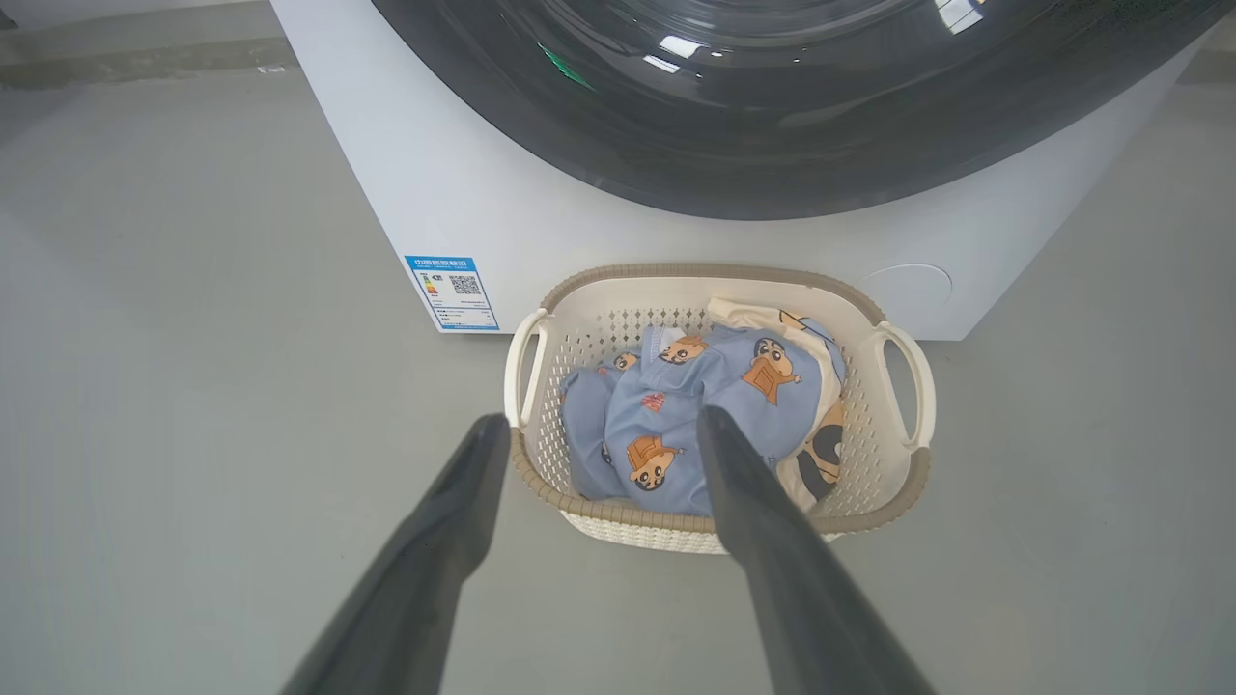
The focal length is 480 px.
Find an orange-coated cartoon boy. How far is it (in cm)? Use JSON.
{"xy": [650, 455], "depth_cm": 37.3}
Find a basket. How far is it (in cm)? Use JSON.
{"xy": [594, 315], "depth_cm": 45.2}
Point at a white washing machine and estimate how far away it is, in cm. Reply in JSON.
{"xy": [864, 141], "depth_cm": 28.7}
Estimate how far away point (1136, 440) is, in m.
0.441
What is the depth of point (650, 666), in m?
0.360
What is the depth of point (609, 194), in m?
0.379
